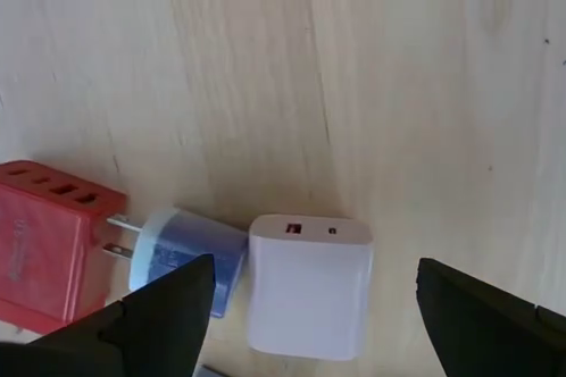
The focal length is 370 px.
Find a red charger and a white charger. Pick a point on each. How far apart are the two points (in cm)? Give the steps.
Red charger: pixel (24, 256), depth: about 12.9 cm
White charger: pixel (309, 285), depth: about 12.1 cm
Offset in the image plane: about 10.1 cm
Depth offset = 12.9 - 12.1 = 0.8 cm
Straight-line distance = sqrt(offset in the image plane^2 + depth offset^2) = sqrt(10.1^2 + 0.8^2) = 10.1 cm
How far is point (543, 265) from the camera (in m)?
0.14
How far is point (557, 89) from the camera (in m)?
0.12
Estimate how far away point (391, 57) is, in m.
0.12
